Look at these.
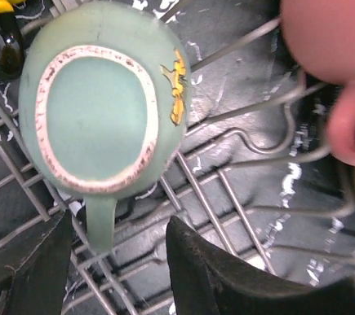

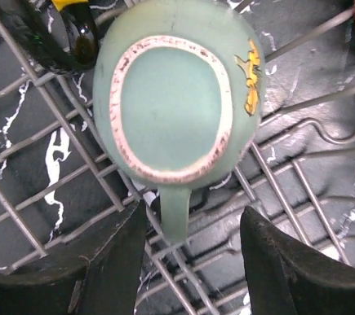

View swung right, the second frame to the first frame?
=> yes
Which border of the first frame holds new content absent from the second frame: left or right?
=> right
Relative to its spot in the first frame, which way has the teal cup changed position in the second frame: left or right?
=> right
